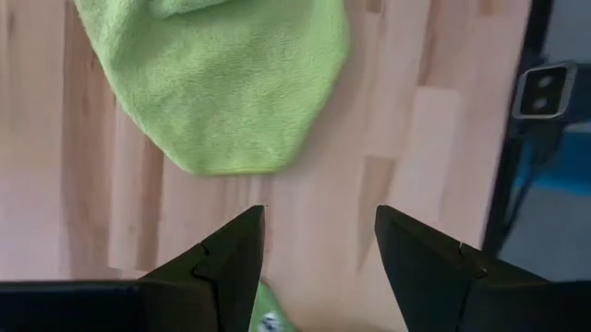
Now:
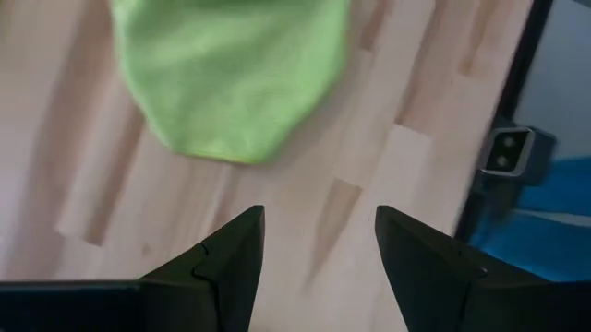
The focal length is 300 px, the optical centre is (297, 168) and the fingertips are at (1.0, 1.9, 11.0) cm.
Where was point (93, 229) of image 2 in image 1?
[143, 258]
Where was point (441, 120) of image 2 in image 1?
[467, 71]
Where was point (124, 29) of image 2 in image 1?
[109, 66]
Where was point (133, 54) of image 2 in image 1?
[128, 89]
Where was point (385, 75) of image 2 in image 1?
[399, 35]
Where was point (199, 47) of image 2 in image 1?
[191, 63]
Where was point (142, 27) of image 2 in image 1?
[128, 57]
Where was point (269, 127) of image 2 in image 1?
[286, 129]
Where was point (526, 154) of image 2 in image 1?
[568, 92]
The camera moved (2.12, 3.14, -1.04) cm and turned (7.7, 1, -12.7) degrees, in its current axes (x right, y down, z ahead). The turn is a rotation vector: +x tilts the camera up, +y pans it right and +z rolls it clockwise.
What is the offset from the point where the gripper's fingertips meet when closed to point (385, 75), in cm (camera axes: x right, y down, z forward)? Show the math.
Match in image 1: (399, 35)
Lens distortion: small
With the camera's turn undone = (399, 35) rotated by (-7.7, -1, 12.7) degrees = (410, 104)
Disparity in y = 104 - 75 = 29 px
Pixels from centre = 104 - 168 = -64 px
Depth = (focal length * move down - pixels from centre * move ahead) / disparity = (300 * 3.14 - (-64) * (-1.04)) / 29 = (942 - 66.56) / 29 = 875.44 / 29 = 30.2 cm
Right of the camera = (x - centre x) * depth / focal length = (385 - 297) * 30.2 / 300 = 8.9 cm
Down from the camera = (y - centre y) * depth / focal length = (75 - 168) * 30.2 / 300 = -9.4 cm
From the fingertips = (right, down, depth) - fingertips = (8.9, -9.4, 30.2) - (1.0, 1.9, 11.0) = (7.9, -11.3, 19.2) cm
If I closed now, would that point be between the fingertips? no
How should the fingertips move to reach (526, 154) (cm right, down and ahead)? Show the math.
Match in image 1: (568, 92)
Lens distortion: small
With the camera's turn undone = (568, 92) rotated by (-7.7, -1, 12.7) degrees = (561, 193)
Disparity in y = 193 - 154 = 39 px
Pixels from centre = 193 - 168 = 25 px
Depth = (focal length * move down - pixels from centre * move ahead) / disparity = (300 * 3.14 - 25 * (-1.04)) / 39 = (942 - (-26)) / 39 = 968 / 39 = 24.8 cm
Right of the camera ~ 19.2 cm
Down from the camera ~ -1.2 cm
From the fingertips = (right, down, depth) - fingertips = (19.2, -1.2, 24.8) - (1.0, 1.9, 11.0) = (18.2, -3.1, 13.8) cm
If I closed now, would that point be between the fingertips? no
